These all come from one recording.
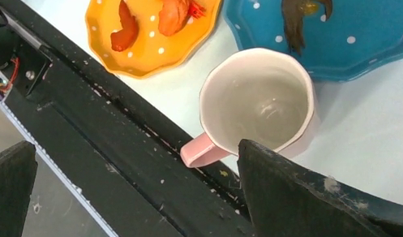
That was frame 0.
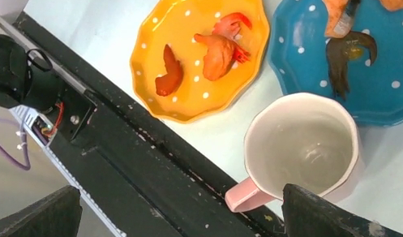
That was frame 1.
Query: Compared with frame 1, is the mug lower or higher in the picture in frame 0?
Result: Higher.
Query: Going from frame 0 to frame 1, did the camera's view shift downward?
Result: No.
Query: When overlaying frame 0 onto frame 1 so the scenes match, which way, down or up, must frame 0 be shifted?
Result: Down.
